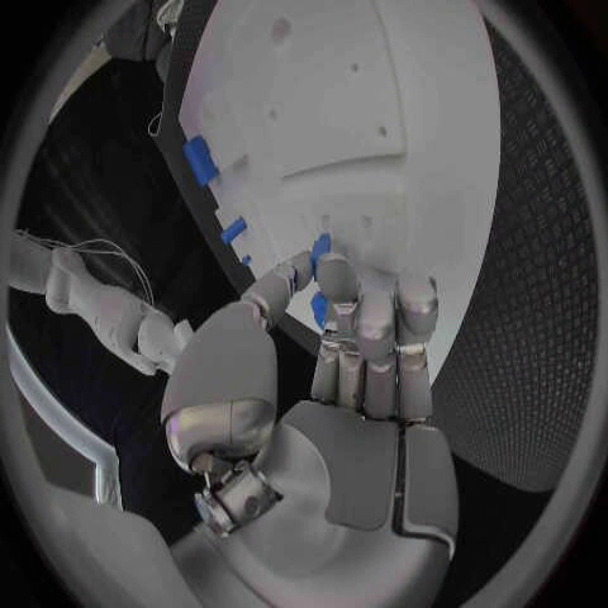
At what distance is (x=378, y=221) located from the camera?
4.07 inches

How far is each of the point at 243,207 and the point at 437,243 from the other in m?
0.212

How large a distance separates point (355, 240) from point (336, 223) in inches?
0.71

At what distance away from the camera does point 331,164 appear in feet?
0.358

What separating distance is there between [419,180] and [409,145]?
17 millimetres

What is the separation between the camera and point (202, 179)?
19.7cm

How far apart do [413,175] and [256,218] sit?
0.181 meters

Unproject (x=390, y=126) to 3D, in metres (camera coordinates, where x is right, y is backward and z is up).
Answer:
(0.044, -0.065, 0.075)

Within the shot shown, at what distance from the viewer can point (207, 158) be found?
18.7 centimetres

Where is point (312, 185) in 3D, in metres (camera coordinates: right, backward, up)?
(0.005, -0.131, 0.079)

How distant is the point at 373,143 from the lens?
7.7 cm

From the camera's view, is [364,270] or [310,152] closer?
[310,152]

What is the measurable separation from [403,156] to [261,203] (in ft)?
0.527

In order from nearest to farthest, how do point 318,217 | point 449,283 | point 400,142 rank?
point 400,142, point 449,283, point 318,217

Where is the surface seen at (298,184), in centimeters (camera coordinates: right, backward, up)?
(-0.7, -13.9, 8.5)

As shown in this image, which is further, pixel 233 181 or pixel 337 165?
pixel 233 181

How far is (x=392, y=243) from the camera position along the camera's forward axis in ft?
0.346

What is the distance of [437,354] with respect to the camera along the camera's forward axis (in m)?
0.138

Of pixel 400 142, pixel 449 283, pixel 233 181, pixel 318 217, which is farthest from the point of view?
pixel 233 181

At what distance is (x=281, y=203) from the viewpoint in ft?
0.546

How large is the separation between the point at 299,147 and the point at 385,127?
6.3 centimetres

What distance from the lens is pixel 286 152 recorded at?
0.378ft
